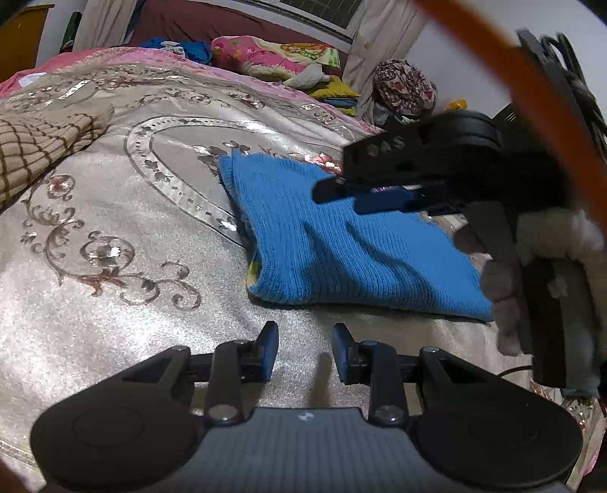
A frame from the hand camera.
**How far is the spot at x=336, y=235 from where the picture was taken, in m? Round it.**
0.25

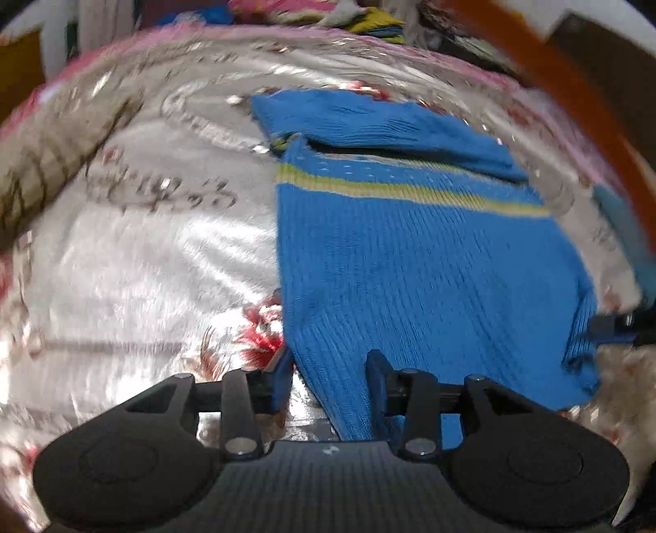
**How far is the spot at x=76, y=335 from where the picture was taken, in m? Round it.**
0.14

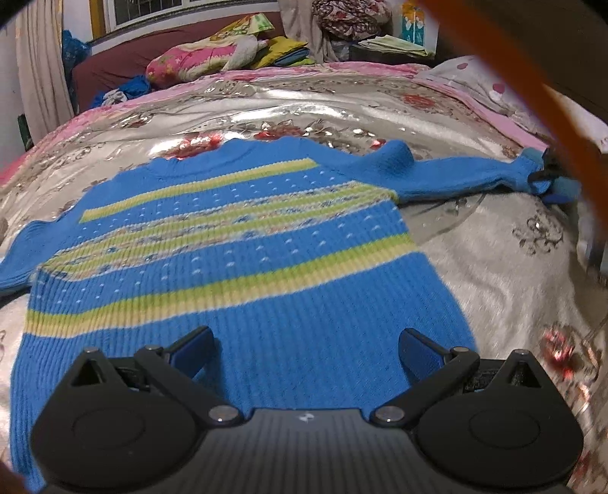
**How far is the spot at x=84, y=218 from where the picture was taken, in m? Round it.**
0.25

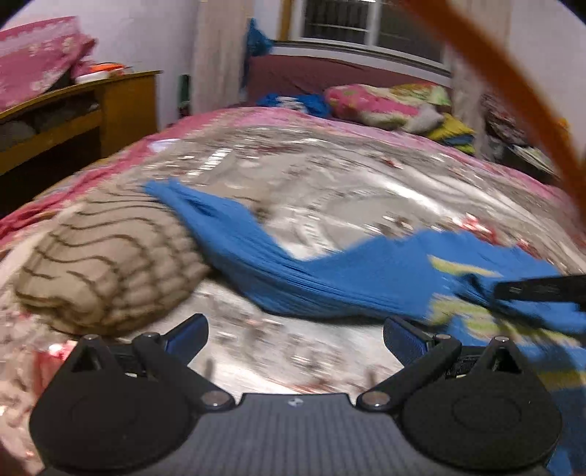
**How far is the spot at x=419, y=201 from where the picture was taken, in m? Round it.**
0.44

